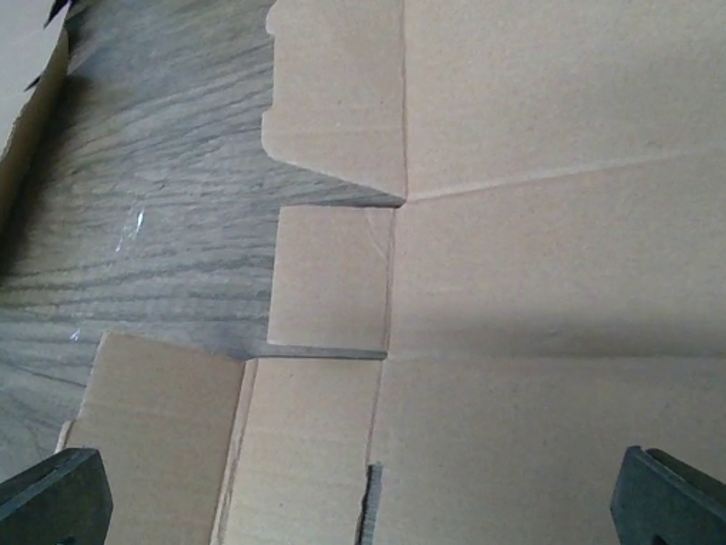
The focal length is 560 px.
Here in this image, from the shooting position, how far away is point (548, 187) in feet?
0.53

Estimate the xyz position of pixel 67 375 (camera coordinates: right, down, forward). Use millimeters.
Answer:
(-141, 49, 260)

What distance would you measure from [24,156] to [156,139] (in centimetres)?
12.5

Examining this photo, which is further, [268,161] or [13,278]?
[13,278]

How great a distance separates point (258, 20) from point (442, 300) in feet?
0.64

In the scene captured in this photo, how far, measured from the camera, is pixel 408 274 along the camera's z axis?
0.581 feet

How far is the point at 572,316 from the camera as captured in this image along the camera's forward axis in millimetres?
145

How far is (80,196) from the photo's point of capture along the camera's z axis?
0.32m

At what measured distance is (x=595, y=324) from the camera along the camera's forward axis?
0.463 ft

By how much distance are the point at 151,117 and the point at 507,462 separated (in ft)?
0.86

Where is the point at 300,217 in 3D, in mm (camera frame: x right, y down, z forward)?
(-24, -21, 213)

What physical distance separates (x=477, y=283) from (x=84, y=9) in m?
0.42

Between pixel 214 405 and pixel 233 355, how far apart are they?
0.02m

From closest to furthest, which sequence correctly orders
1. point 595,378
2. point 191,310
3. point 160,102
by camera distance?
1. point 595,378
2. point 191,310
3. point 160,102

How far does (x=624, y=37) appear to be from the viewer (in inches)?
6.58

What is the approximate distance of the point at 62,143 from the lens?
0.36 meters

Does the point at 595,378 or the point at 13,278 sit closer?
the point at 595,378

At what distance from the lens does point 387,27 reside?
0.23 meters

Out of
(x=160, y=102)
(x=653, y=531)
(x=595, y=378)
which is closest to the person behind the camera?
(x=653, y=531)

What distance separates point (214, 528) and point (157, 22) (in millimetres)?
307

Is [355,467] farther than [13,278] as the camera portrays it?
No

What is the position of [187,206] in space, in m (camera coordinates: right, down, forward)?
(-0.081, -0.031, 0.257)

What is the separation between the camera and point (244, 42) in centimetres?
28.3
